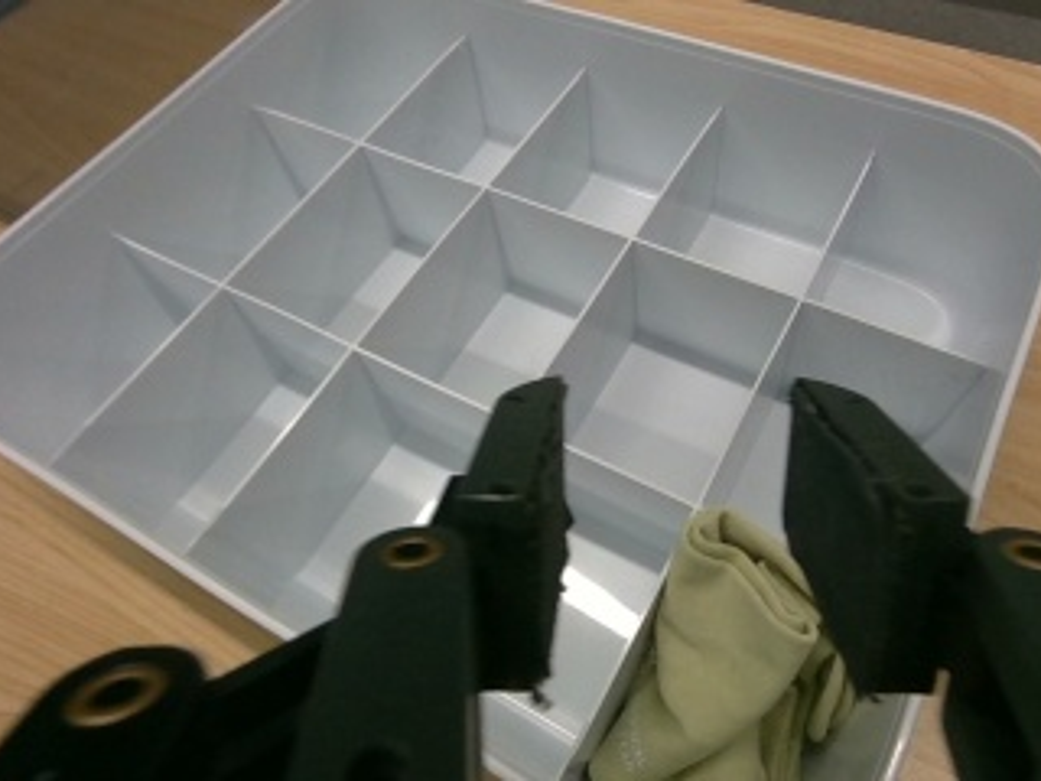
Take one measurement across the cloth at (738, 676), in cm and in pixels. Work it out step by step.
Physical span ≈ 5.2 cm
Edges: (656, 643), (840, 718)
Span in the image = √((840 − 656)² + (718 − 643)²) = 199 px
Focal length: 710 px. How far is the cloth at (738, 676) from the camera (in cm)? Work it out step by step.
Distance from the camera = focal length × physical span ÷ span in the image = 710 × 5.2 ÷ 199 = 18.6 cm
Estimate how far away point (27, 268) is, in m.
0.25
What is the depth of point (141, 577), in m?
0.26
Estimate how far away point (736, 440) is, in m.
0.21
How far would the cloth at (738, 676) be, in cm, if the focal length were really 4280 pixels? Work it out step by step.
Distance from the camera = focal length × physical span ÷ span in the image = 4280 × 5.2 ÷ 199 = 111.8 cm
